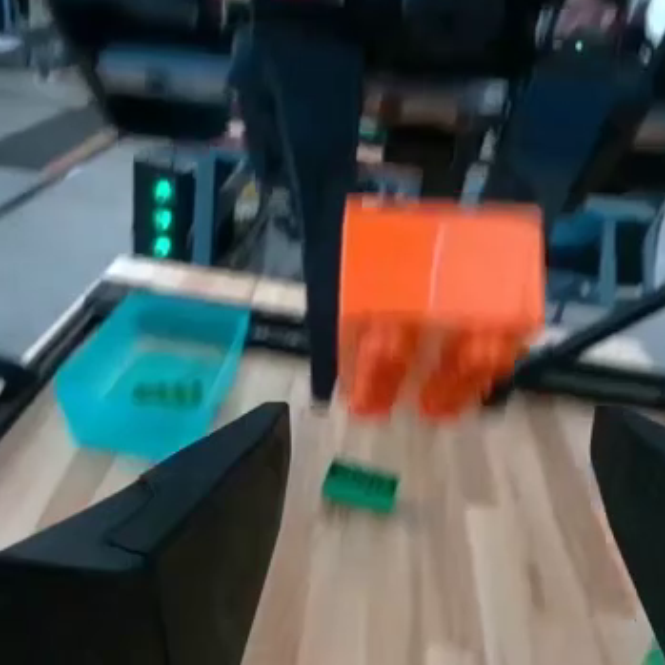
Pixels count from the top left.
If the photo were rotated 360 degrees, which side would the orange block at (441, 321) end up on, left or right?
A. right
B. left
A
Seen from the wrist camera, should the robot steer its gripper left or right to retreat from the green block at (361, 486)?
A. right
B. left
A
